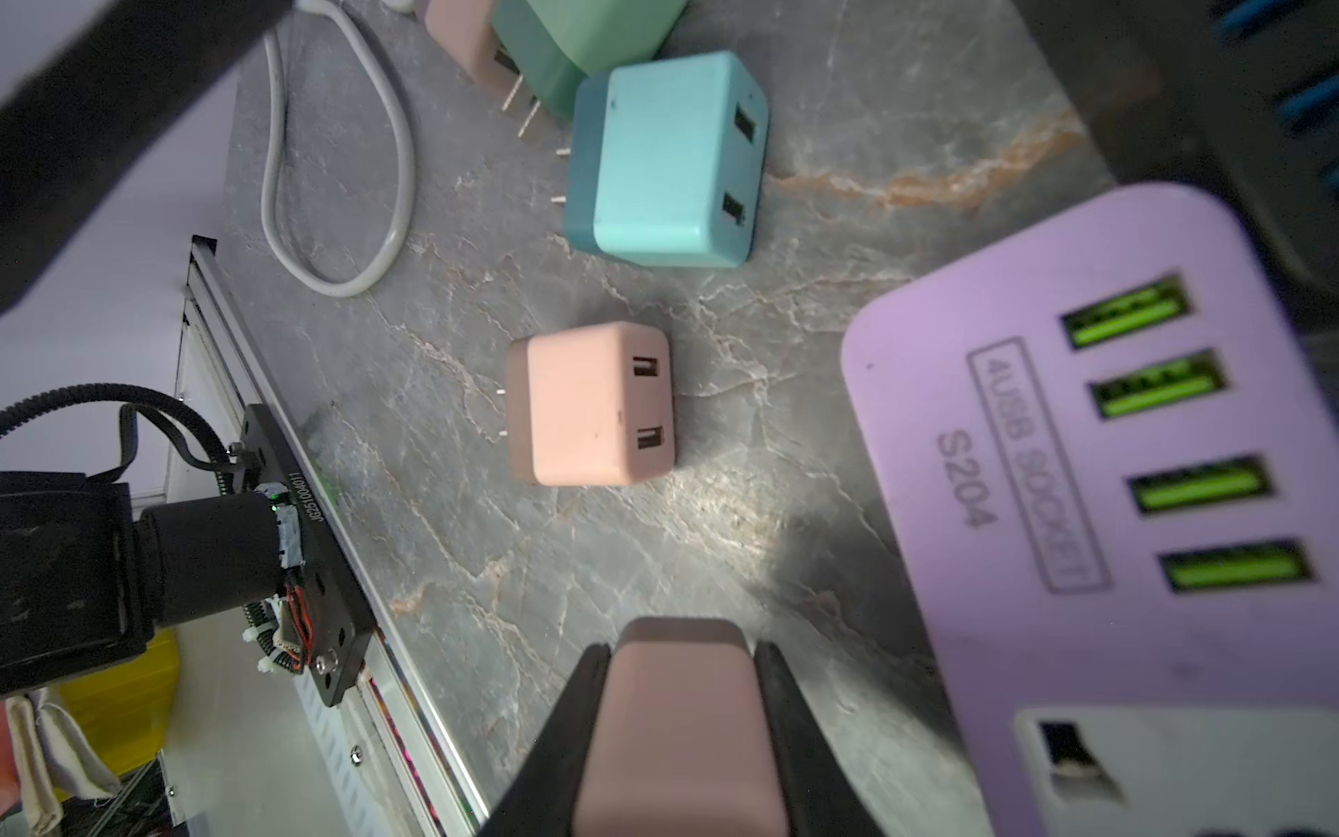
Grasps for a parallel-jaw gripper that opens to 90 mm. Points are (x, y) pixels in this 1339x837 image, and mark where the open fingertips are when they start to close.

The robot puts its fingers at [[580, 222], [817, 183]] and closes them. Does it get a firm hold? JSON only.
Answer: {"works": true}

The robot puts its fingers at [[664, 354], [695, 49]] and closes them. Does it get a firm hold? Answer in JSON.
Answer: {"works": false, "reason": "blocked"}

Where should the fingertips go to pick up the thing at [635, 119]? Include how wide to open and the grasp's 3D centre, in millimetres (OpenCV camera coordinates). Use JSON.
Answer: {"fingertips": [[592, 287], [802, 44]], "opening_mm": 80, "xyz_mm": [2, -56, 128]}

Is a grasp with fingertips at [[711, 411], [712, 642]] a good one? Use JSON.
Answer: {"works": false, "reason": "misses"}

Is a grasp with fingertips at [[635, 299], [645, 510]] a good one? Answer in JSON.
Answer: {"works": true}

